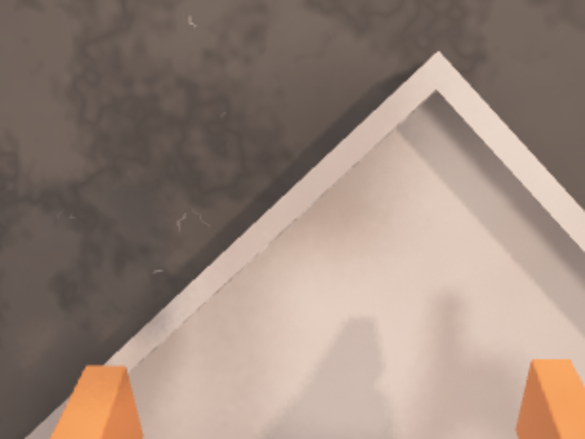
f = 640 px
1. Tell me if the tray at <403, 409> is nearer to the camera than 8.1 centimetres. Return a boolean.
false
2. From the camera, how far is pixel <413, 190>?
~18.3 centimetres
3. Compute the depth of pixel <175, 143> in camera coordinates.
~20.2 centimetres
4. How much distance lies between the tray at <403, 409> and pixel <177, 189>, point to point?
~9.8 centimetres
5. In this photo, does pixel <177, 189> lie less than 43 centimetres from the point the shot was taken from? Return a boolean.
true
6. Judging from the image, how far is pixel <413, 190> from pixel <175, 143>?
~7.5 centimetres
